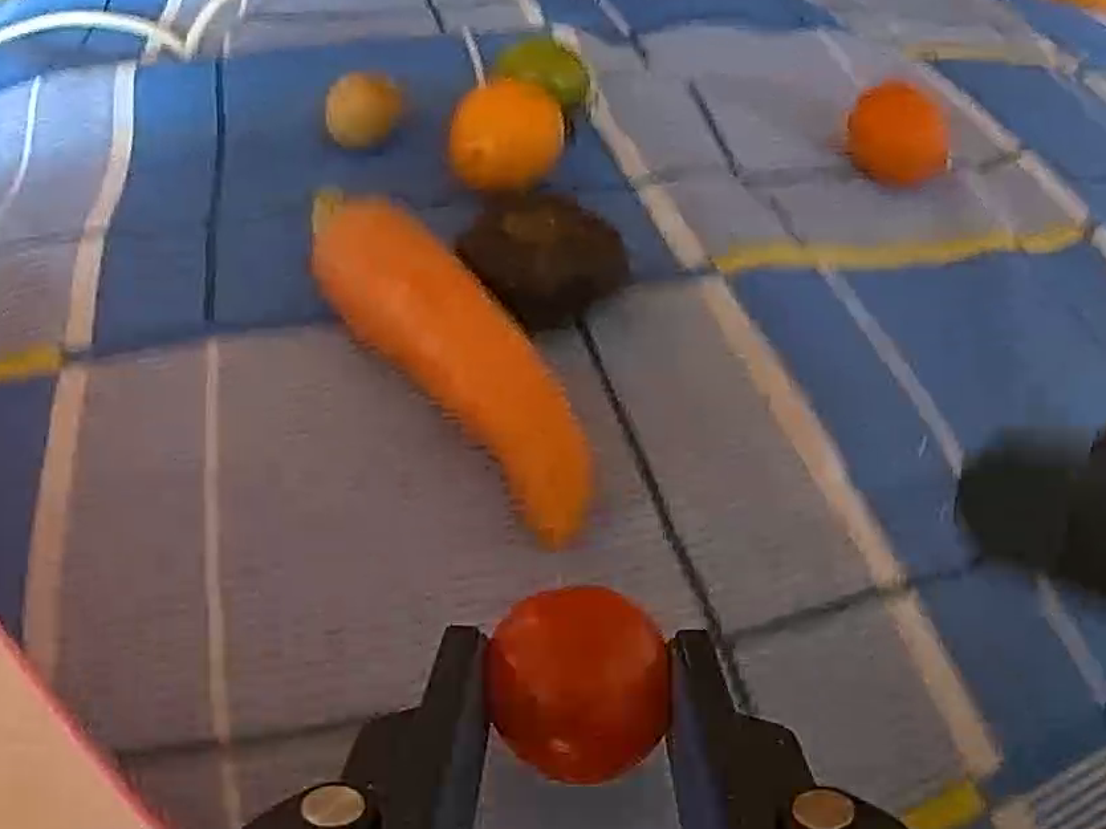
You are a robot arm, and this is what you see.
Straight-line distance, the green fruit at (x=539, y=61) to the carrot at (x=398, y=288): 12 centimetres.
